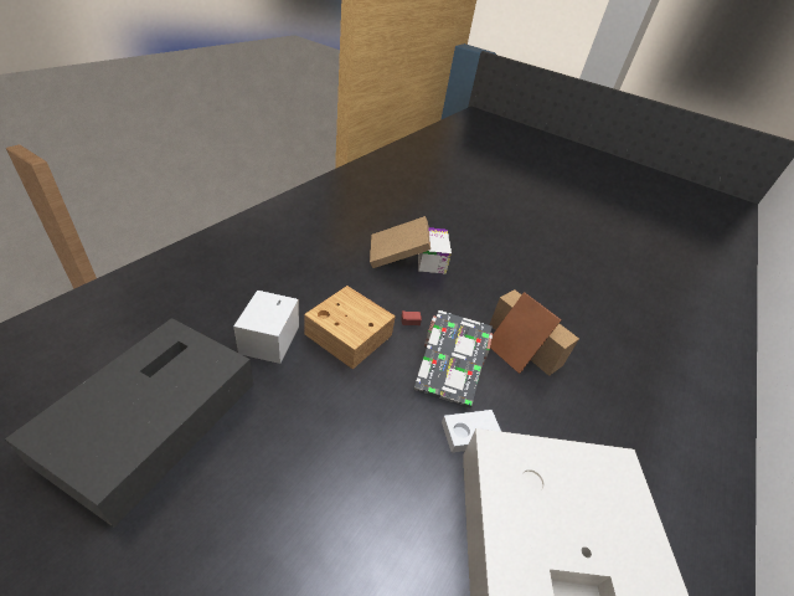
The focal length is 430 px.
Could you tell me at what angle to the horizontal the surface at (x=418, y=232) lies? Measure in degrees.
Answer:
29°
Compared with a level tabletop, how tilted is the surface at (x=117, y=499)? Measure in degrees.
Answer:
90°
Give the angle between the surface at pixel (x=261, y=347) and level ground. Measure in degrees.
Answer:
90°
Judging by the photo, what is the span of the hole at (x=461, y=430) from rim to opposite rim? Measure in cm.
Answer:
2cm
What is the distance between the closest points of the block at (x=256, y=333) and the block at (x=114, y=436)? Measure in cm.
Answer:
3cm
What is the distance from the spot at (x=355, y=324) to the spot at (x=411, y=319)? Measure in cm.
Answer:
11cm
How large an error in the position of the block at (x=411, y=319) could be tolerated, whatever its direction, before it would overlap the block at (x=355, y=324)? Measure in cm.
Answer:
3cm
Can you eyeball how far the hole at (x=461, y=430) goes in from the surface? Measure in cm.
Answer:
1cm
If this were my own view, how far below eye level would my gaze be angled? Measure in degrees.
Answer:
41°
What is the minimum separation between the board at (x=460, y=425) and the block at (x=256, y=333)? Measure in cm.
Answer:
25cm
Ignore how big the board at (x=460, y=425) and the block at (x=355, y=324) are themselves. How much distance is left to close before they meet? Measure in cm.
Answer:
15cm
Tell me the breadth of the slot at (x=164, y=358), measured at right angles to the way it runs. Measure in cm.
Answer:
2cm
